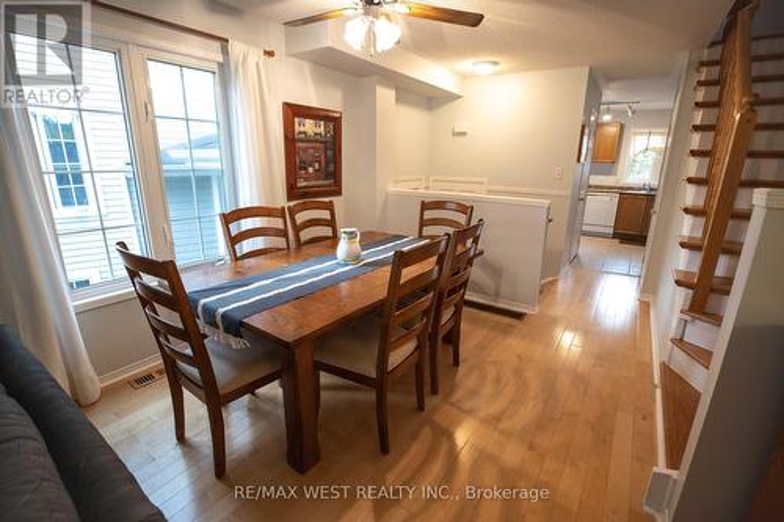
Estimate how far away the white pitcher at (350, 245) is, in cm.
205.5
